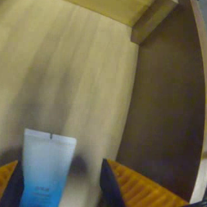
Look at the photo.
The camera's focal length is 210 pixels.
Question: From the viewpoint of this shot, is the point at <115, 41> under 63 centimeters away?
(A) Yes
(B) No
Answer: A

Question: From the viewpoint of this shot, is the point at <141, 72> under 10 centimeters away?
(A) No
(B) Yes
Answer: A

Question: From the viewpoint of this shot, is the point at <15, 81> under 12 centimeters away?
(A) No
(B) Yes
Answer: A

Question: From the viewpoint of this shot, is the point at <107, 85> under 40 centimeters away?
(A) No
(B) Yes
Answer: B

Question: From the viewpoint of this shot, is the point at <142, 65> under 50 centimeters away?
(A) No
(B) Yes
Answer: B

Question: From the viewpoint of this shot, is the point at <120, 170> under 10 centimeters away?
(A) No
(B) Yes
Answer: A

